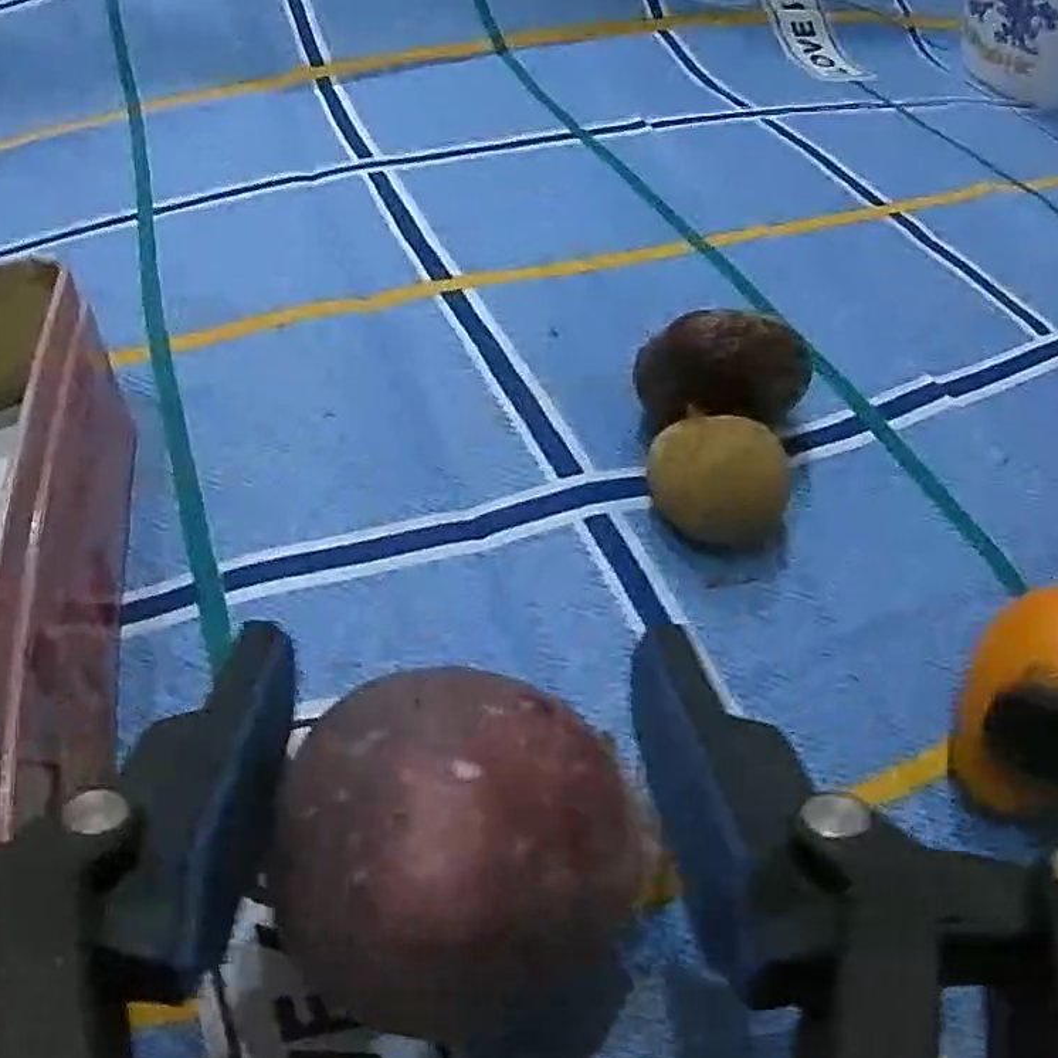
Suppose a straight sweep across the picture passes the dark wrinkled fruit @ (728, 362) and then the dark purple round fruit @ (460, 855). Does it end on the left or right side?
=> Left.
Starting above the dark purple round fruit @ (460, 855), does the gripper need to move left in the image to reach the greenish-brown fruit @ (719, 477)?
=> No.
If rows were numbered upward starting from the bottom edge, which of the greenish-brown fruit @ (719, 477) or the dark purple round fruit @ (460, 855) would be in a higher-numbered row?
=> The greenish-brown fruit.
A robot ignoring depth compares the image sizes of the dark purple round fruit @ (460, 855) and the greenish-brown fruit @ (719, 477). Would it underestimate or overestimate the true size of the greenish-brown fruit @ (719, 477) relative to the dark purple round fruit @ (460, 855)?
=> Underestimate.
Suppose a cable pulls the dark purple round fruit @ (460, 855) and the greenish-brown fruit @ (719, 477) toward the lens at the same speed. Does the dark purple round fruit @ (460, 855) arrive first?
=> Yes.
